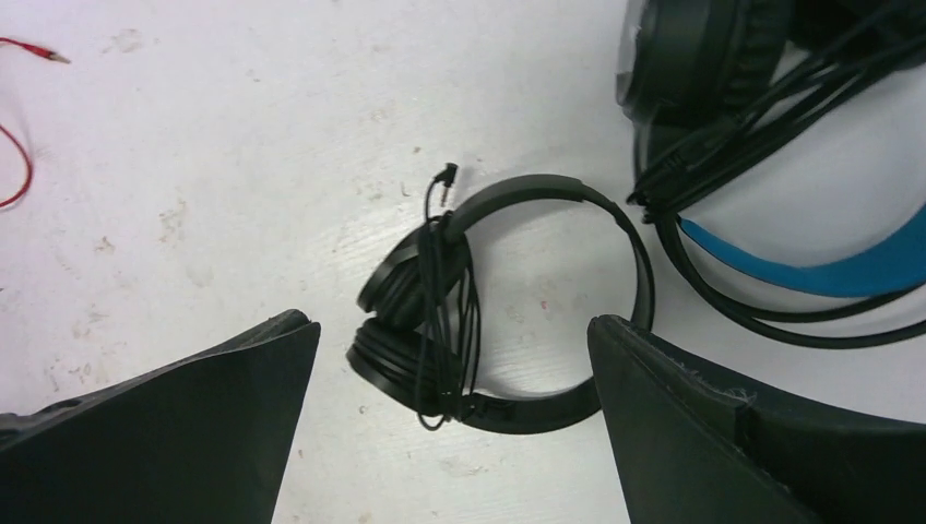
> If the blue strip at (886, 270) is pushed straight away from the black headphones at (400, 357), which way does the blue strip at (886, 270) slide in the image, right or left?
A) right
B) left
A
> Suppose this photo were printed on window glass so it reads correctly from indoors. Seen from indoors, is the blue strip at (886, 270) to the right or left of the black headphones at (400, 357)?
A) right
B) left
A
